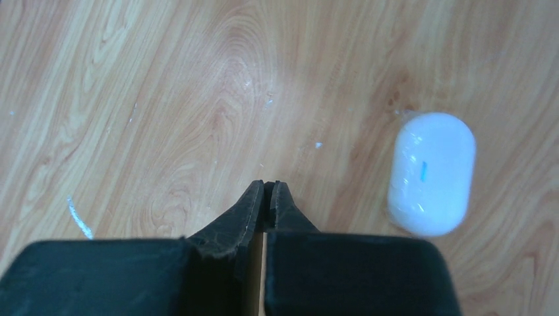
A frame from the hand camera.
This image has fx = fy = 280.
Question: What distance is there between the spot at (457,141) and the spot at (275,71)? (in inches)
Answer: 4.3

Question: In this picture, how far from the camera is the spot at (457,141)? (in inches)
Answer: 5.7

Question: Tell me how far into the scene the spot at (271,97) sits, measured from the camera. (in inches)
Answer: 7.0

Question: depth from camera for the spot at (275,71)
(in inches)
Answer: 7.0

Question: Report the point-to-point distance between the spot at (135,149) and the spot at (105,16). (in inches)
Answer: 3.6

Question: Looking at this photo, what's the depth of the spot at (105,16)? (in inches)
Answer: 7.4

